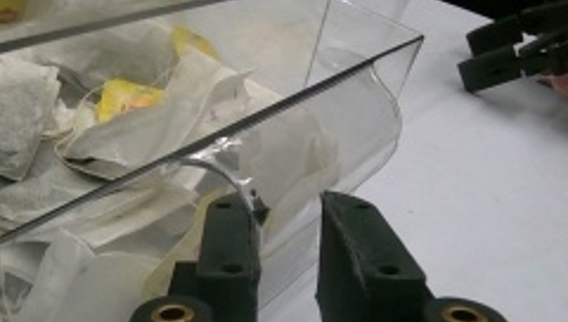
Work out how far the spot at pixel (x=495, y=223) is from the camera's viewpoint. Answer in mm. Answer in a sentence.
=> Its depth is about 277 mm.
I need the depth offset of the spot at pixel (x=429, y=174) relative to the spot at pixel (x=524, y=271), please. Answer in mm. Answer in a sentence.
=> My estimate is 49 mm.
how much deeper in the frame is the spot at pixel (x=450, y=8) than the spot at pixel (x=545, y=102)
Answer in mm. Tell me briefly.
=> By about 153 mm.
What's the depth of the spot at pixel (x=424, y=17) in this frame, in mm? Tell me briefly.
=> Around 530 mm.
